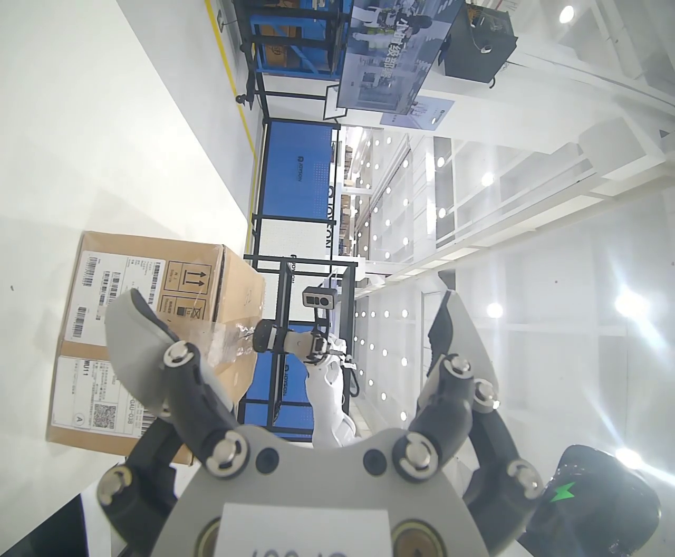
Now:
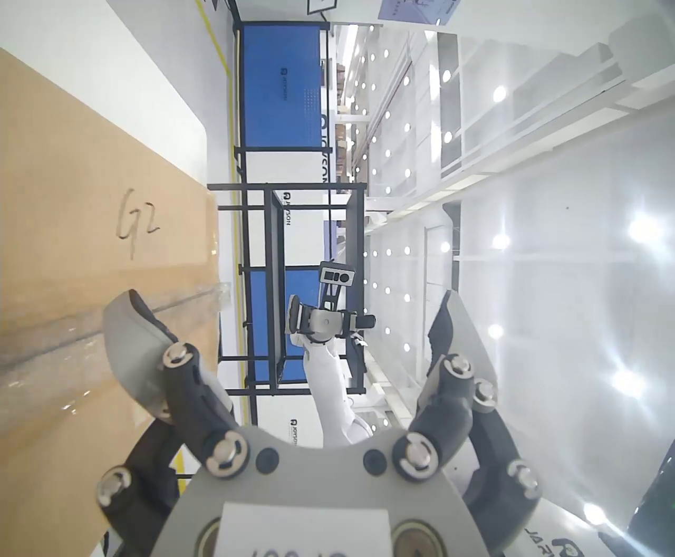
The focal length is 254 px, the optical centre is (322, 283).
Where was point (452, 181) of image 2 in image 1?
[446, 251]
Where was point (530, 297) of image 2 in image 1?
[525, 364]
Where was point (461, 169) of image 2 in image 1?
[454, 241]
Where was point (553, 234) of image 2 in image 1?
[542, 304]
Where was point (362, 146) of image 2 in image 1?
[364, 215]
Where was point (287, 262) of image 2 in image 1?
[290, 318]
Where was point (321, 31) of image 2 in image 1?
[335, 129]
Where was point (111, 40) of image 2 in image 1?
[209, 187]
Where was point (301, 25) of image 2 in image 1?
[318, 124]
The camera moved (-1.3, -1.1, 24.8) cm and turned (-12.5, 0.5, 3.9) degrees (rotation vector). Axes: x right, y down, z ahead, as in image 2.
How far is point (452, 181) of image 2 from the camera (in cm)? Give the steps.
Match in image 1: (446, 251)
Lens distortion: small
Corrected for the turn = (446, 251) rotated by (12.5, -0.5, -3.9) degrees = (446, 183)
Shift in x = 446 - 452 = -6 px, too small to triangulate
Depth by eye ≈ 431.6 cm
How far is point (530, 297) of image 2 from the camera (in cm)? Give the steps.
Match in image 1: (525, 364)
Lens distortion: too large to triangulate
Depth by eye ≈ 392.7 cm
